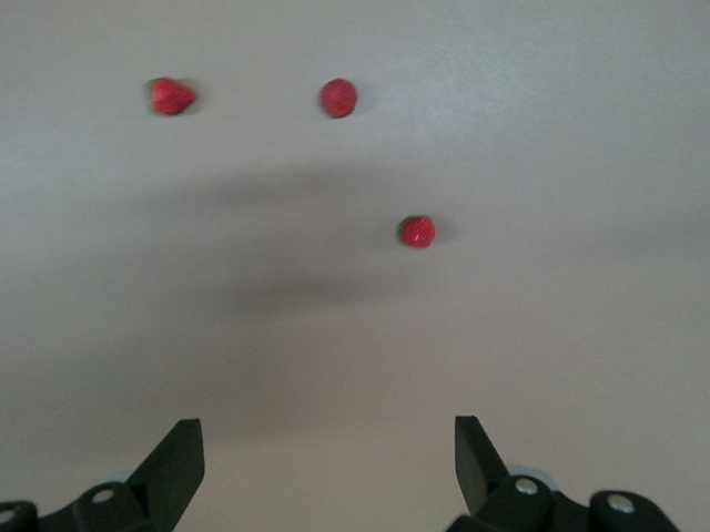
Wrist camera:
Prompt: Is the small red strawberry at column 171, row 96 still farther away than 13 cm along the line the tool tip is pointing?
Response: yep

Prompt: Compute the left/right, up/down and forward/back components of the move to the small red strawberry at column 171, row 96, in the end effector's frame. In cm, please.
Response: 14.9 cm left, 18.3 cm up and 23.0 cm forward

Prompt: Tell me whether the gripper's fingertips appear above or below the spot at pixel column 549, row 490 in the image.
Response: above

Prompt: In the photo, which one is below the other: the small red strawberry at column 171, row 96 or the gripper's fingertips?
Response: the gripper's fingertips

